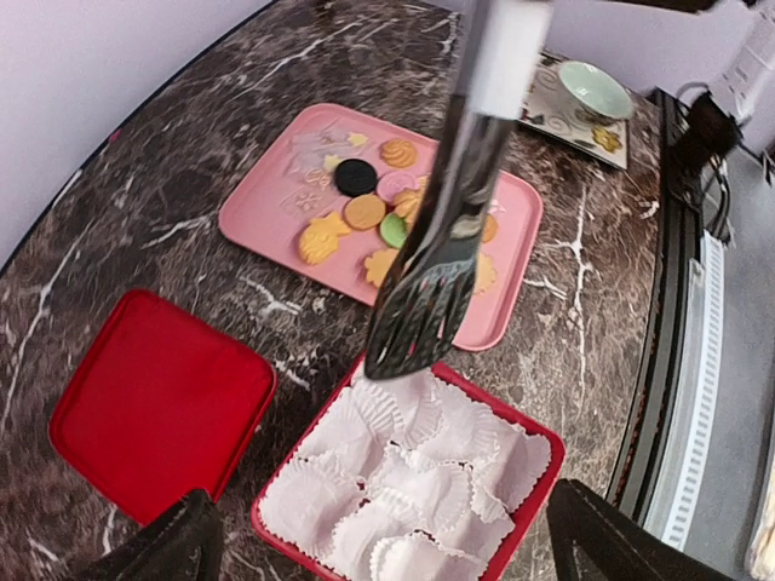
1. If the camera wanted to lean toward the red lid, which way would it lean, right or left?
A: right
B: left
B
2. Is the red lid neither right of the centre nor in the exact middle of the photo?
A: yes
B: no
A
